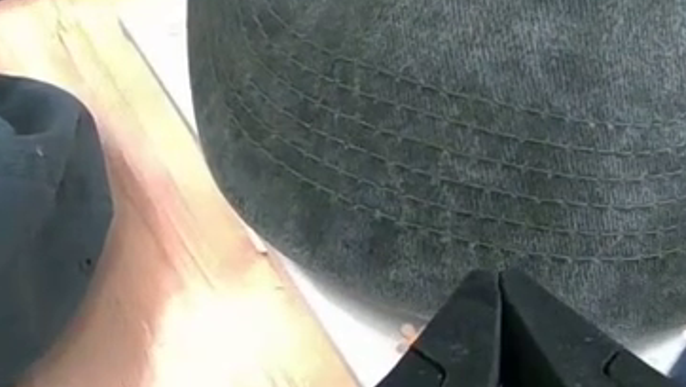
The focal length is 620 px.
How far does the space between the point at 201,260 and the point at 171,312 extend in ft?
0.09

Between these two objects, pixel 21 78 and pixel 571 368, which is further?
pixel 21 78

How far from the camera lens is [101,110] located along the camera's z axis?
361 millimetres

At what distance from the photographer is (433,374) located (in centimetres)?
6.7

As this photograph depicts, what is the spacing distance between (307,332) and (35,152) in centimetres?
12.8

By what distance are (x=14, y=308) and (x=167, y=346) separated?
60 mm

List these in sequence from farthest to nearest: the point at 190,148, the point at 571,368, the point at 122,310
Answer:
the point at 190,148 > the point at 122,310 > the point at 571,368

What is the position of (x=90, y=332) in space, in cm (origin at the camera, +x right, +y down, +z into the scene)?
(-10.8, 6.0, 28.7)

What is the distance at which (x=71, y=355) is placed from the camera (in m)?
0.28

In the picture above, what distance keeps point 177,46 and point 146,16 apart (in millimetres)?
38

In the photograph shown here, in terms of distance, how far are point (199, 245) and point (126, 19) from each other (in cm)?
17.6

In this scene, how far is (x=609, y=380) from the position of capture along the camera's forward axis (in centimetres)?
6.2

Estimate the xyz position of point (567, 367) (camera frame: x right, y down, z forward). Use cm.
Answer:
(2.5, 2.0, 6.6)

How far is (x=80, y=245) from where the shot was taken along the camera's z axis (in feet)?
0.91

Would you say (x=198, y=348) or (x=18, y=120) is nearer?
(x=198, y=348)

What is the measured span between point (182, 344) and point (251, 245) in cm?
5.3

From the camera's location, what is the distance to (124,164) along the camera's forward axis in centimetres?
33.8

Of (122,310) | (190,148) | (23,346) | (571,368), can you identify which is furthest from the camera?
(190,148)

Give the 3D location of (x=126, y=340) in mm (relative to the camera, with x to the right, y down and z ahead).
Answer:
(-92, 63, 283)

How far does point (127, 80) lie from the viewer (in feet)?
1.22

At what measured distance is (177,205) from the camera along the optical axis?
1.047ft

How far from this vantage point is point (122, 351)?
0.28 m
